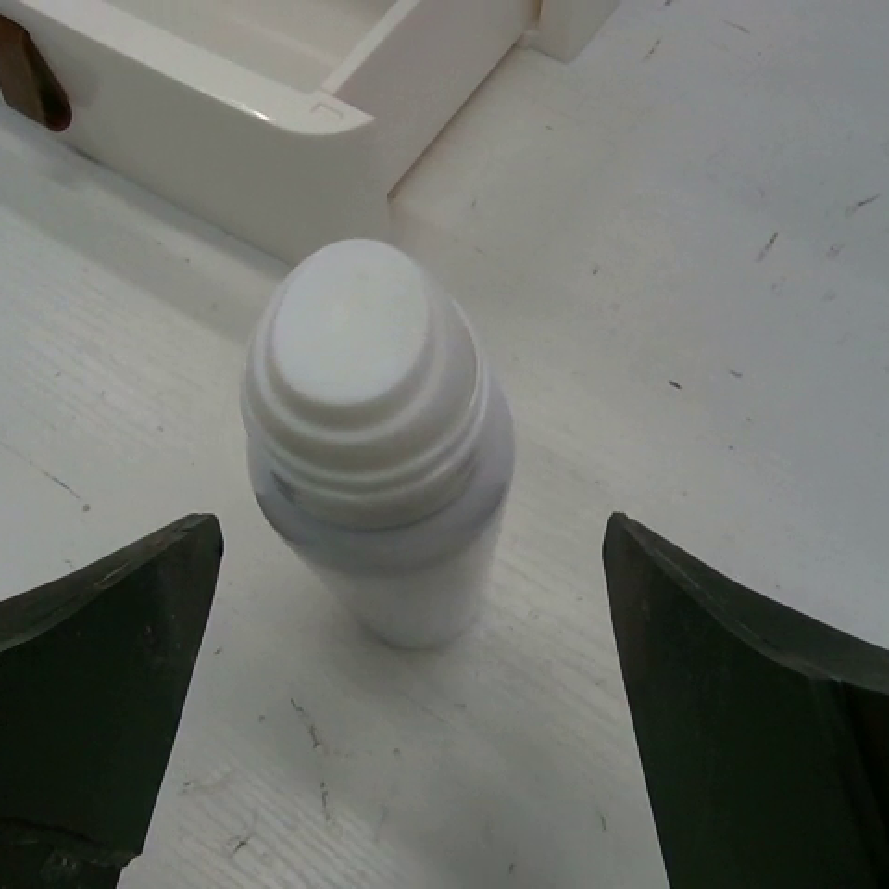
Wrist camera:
### Picture this frame reflected across its vertical center line. On which side of the slim white plastic tube, right or left, does the brown handle land?
[A] left [B] right
[B]

### If someone wrongly assumed the brown handle and the slim white plastic tube were equally far from the camera, would they overestimate or underestimate how big the brown handle is compared with the slim white plastic tube?
[A] underestimate [B] overestimate
[A]

### Would the brown handle survive a crop that discards everything to the left of the gripper?
[A] no [B] yes
[A]

### To drag a selection box from the center of the brown handle to the center of the slim white plastic tube in top-origin pixel coordinates, would the y displacement be negative or positive?
[A] positive [B] negative
[A]

### In a depth map where nearer surfaces are rendered brighter, which of the slim white plastic tube or the brown handle would appear darker?
[A] the brown handle [B] the slim white plastic tube
[A]

